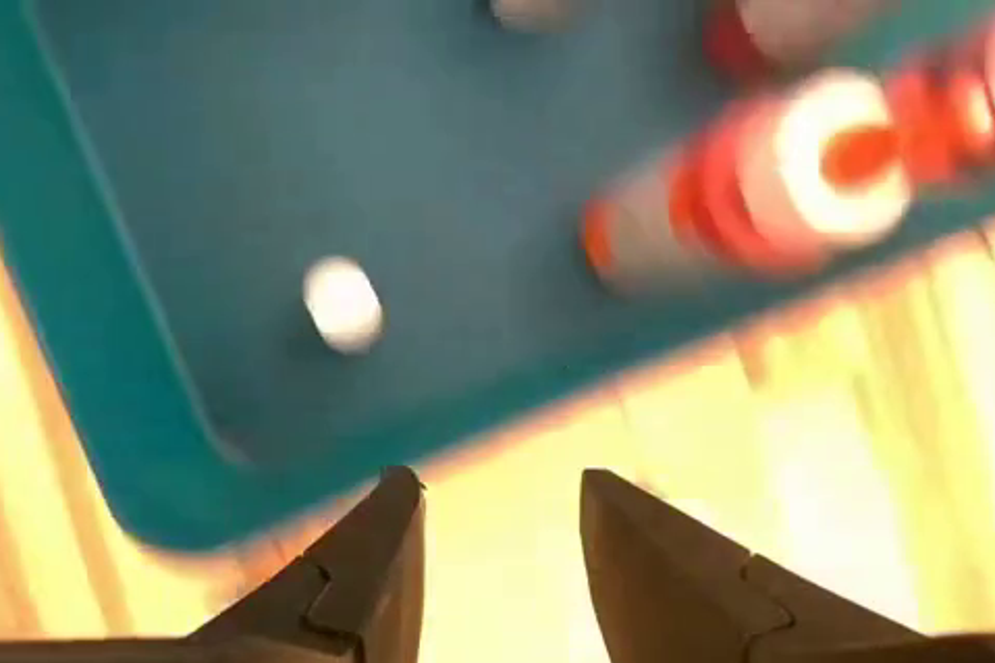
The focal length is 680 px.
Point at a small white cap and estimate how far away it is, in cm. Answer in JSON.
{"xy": [341, 300], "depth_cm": 17.8}
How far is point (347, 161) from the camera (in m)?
0.207
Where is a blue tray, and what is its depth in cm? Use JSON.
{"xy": [208, 142], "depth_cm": 20.1}
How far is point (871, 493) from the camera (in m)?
0.234
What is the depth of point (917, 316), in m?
0.234
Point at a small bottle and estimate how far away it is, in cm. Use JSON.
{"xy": [780, 190], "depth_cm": 12.7}
